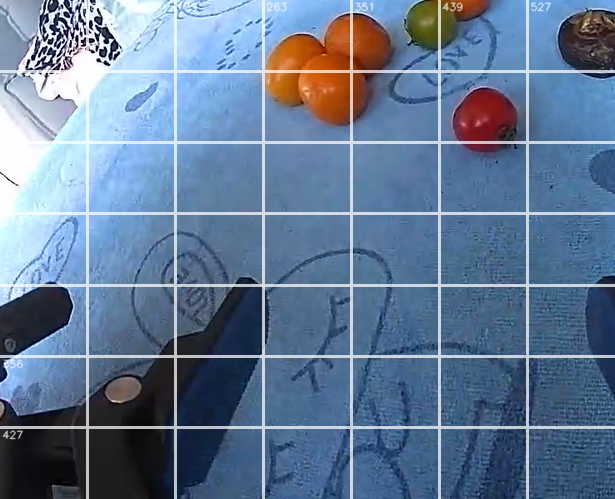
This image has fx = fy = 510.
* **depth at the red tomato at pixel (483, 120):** 0.203 m
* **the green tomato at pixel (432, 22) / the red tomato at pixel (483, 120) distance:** 0.095 m
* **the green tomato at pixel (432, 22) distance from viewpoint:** 0.262 m
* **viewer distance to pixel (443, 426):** 0.162 m
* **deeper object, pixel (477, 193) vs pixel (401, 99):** pixel (401, 99)
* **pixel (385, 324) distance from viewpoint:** 0.195 m
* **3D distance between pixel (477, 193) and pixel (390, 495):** 0.127 m
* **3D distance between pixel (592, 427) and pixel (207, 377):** 0.117 m
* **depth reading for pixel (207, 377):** 0.092 m
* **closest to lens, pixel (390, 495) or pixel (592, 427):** pixel (592, 427)
